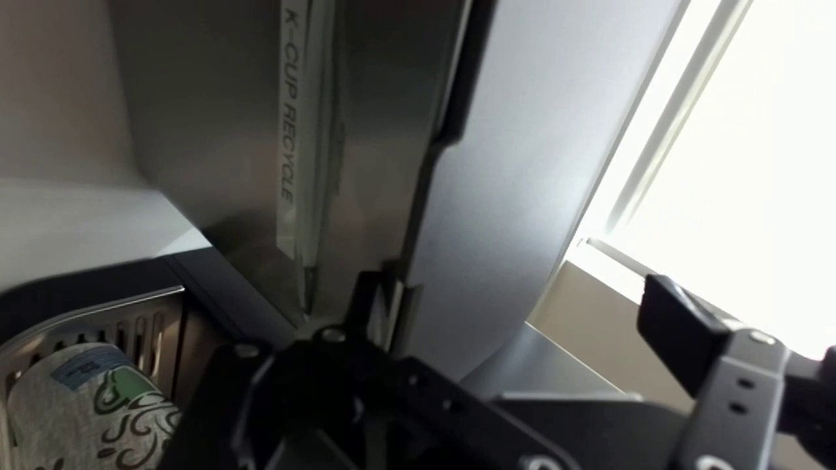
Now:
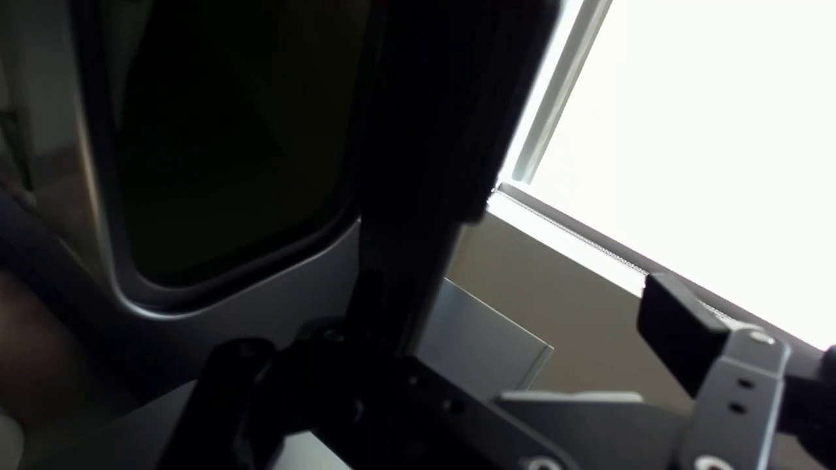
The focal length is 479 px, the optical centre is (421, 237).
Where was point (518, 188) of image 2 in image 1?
[609, 244]
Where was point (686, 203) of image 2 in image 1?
[791, 271]
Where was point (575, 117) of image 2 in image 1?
[672, 179]
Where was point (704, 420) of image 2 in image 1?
on the gripper
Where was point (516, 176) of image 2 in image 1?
[607, 229]
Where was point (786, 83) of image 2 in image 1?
out of view
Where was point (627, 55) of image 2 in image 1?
[730, 121]
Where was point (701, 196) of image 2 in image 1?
[809, 266]
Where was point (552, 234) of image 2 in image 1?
hidden
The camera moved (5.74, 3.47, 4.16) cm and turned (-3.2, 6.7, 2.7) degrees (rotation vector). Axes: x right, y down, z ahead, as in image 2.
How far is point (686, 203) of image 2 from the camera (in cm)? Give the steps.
In image 1: (791, 271)
Lens distortion: small
With the camera's turn undone = (791, 271) rotated by (3.2, -6.7, -2.7) degrees = (709, 228)
Parallax in y = 228 − 203 = 25 px
Pixels from centre = 228 − 237 = -9 px
Depth = (focal length × move down − pixels from centre × move ahead) / parallax = (479 × 3.47 − (-9) × 4.16) / 25 = (1662.13 − (-37.44)) / 25 = 1699.57 / 25 = 68.0 cm
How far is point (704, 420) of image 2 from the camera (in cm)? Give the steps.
In image 1: it moves with the camera, so can't triangulate
Depth by eye ≈ 8.0 cm
